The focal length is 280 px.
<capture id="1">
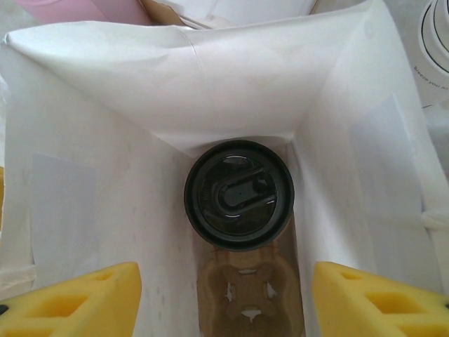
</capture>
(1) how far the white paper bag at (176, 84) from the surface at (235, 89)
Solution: ~2.7 cm
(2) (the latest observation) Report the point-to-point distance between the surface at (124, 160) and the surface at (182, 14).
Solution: ~25.2 cm
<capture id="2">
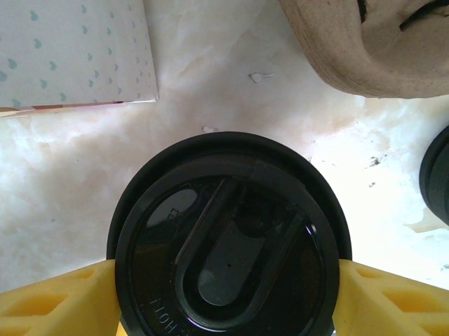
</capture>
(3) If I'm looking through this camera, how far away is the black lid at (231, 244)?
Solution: ~8.9 cm
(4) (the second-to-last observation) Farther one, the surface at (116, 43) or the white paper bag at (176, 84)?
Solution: the white paper bag at (176, 84)
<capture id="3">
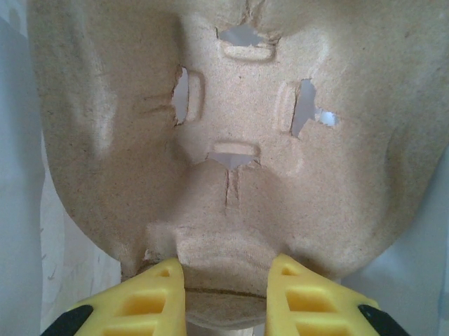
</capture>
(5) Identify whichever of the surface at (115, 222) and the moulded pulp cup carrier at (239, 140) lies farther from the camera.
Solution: the moulded pulp cup carrier at (239, 140)
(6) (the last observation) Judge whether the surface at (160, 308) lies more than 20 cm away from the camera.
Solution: no
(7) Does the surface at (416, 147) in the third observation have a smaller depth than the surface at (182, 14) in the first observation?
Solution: yes
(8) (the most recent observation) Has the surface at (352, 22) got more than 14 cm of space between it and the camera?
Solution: no
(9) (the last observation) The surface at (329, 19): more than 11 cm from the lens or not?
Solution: no
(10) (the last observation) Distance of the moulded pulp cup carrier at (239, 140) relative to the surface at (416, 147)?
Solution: ~5.5 cm
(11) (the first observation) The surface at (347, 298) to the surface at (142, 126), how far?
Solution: ~14.5 cm
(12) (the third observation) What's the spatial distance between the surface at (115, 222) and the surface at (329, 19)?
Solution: ~8.3 cm
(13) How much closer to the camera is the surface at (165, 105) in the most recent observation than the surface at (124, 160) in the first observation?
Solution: 6.3 cm
